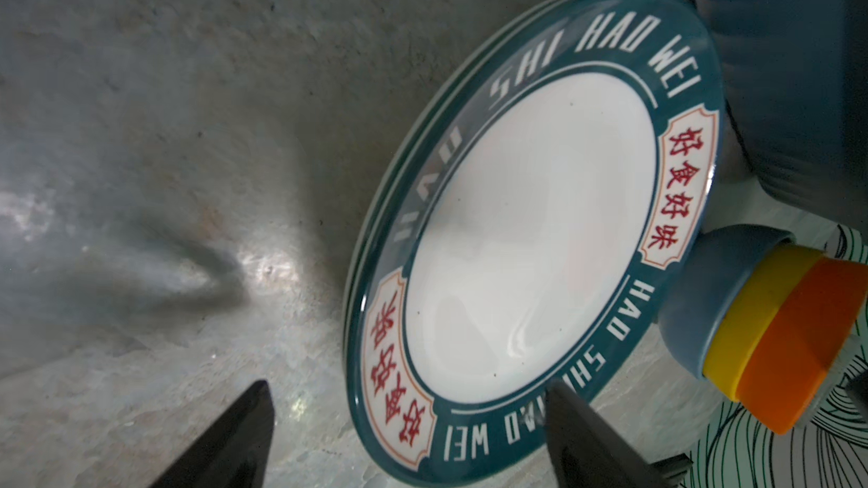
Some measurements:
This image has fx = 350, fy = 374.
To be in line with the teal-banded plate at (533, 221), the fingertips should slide 54 mm to the right.
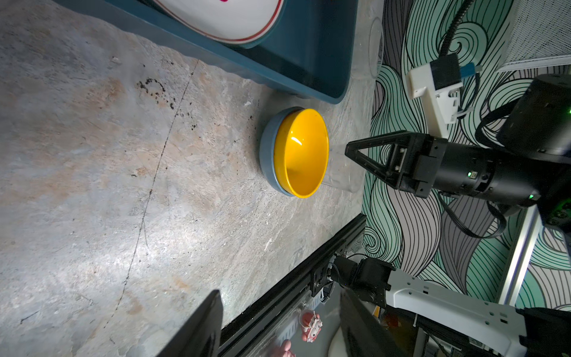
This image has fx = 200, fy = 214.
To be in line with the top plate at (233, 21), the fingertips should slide 41 mm to the left.
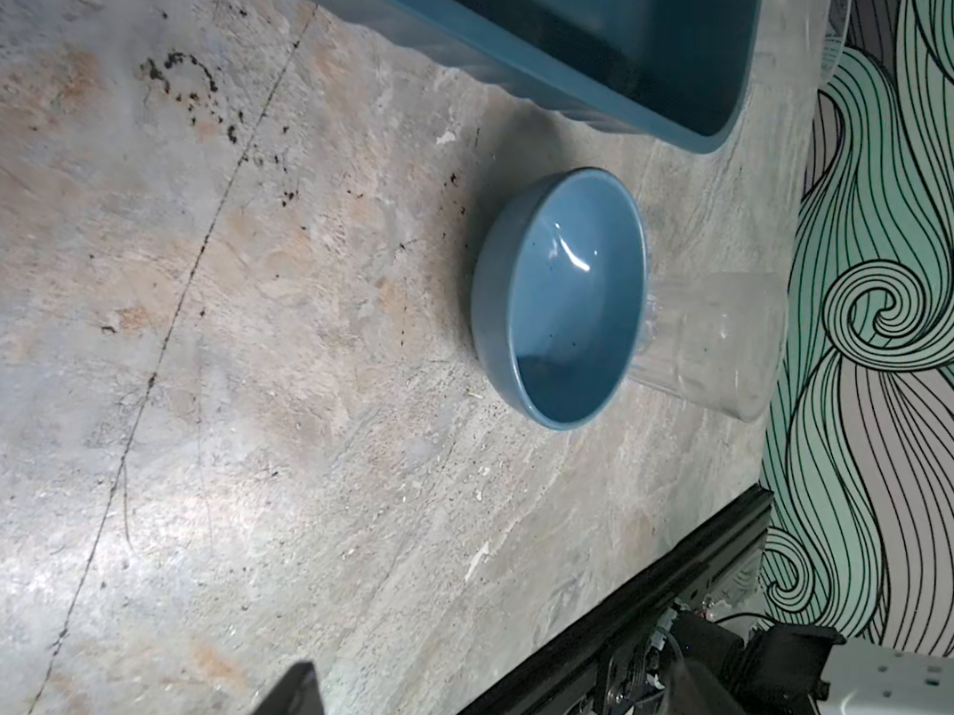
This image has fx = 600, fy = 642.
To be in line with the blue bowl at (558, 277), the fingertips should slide 37 mm to the right.
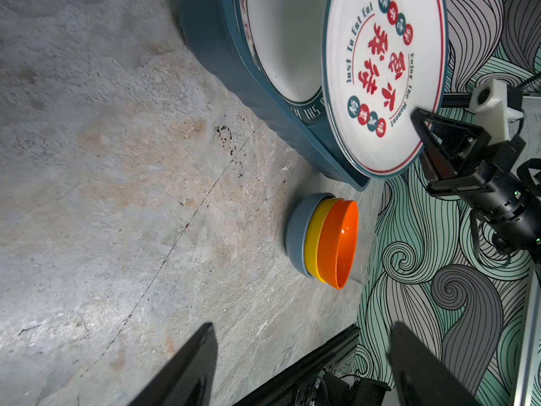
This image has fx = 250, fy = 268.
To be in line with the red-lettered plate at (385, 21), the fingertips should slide 79 mm to the right.
